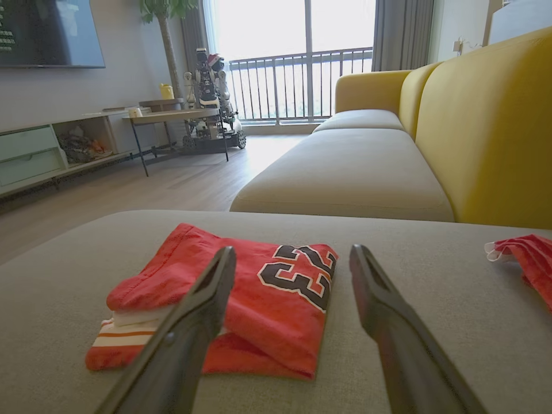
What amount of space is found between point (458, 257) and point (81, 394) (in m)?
0.414

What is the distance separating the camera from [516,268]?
12.17 inches

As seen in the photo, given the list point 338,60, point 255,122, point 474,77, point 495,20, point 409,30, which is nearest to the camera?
point 474,77

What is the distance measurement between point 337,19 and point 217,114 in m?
1.896

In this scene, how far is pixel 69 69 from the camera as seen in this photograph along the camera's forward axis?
8.034ft

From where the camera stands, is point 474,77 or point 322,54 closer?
point 474,77

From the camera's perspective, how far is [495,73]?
0.522m

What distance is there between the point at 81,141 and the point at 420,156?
2656mm

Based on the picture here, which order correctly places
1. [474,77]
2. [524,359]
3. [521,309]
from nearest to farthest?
[524,359], [521,309], [474,77]

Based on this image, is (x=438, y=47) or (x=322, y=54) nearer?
(x=438, y=47)

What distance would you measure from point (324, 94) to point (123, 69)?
90.55 inches

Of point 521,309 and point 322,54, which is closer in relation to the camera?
point 521,309

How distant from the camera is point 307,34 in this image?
3396 mm

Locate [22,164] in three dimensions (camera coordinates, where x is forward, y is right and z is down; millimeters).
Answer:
(1943, -1722, -291)

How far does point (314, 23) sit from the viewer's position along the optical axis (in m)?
3.344

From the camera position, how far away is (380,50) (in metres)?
3.052

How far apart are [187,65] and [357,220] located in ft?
12.841

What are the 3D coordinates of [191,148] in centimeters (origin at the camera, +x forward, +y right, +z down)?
(312.7, -90.7, -63.5)

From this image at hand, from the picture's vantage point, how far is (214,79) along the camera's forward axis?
2.930 meters

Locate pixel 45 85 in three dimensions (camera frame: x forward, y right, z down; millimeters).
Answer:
(2280, -1847, -975)

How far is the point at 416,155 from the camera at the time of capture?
94.1 cm

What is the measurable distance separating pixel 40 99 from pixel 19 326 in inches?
105.58

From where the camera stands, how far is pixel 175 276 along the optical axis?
0.283 meters
